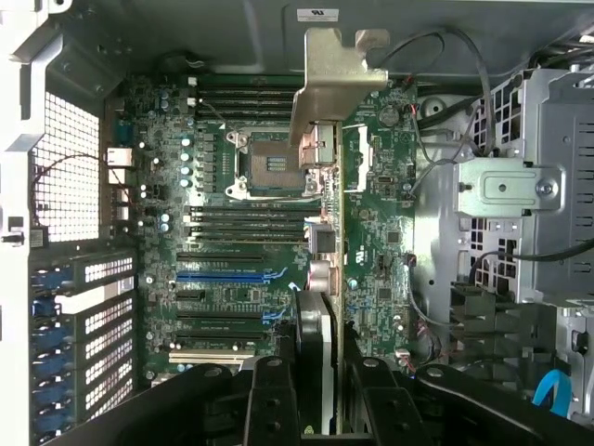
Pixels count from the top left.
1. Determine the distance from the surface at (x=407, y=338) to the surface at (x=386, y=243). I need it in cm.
Somewhere around 10.2 centimeters.
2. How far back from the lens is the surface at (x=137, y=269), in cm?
I'd estimate 37.9 centimeters.
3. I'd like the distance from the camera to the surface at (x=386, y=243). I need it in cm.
About 37.8 centimeters from the camera.
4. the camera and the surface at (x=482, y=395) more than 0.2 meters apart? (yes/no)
No.
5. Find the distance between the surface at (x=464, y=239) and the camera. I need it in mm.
Close to 391 millimeters.
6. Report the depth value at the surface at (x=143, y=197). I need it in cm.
About 36.6 centimeters.
